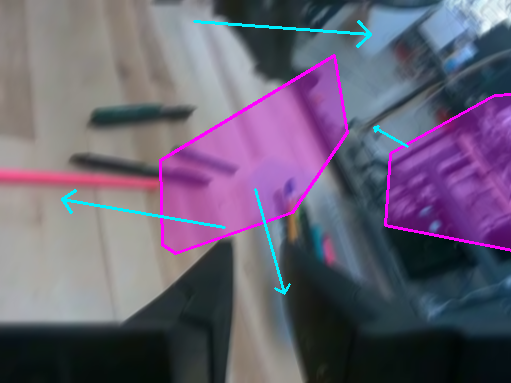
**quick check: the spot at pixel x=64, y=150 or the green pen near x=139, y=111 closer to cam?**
The spot at pixel x=64, y=150.

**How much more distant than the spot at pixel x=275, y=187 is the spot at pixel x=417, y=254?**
2.30 m.

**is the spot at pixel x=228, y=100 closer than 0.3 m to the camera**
Nope.

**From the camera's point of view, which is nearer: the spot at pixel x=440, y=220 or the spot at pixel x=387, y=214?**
The spot at pixel x=440, y=220.

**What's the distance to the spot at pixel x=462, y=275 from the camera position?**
2.83 m.

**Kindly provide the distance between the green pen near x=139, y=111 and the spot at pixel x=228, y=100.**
0.18 m.

